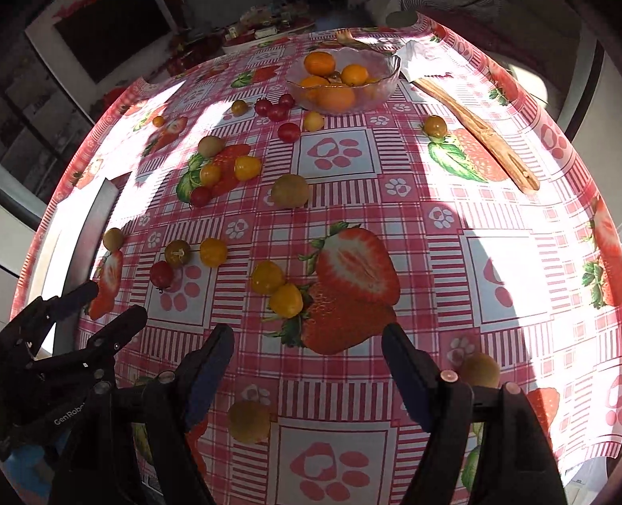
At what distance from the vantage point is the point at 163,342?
0.157 metres

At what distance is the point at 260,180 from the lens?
0.207 m

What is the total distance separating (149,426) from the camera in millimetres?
43

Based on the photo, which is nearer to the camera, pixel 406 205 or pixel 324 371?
pixel 324 371

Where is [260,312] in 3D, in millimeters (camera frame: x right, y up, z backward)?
(-33, -39, -155)

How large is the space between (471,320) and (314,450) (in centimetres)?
12.5

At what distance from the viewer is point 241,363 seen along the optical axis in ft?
0.465

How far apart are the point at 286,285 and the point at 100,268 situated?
24.4 cm

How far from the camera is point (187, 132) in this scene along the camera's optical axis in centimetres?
28.9

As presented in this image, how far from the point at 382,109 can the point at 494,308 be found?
220 mm

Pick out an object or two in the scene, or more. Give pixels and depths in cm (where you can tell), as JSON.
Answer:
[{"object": "white napkin", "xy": [424, 58]}, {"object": "green fruit", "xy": [288, 191], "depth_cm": 16.9}]

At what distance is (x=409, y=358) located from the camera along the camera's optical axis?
80 millimetres

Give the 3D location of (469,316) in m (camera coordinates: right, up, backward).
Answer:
(0.100, -0.039, -0.127)

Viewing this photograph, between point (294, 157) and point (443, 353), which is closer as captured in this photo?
point (443, 353)

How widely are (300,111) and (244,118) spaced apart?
0.073 m

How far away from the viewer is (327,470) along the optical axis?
102mm

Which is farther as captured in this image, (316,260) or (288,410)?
(316,260)

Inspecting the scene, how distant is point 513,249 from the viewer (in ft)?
0.449
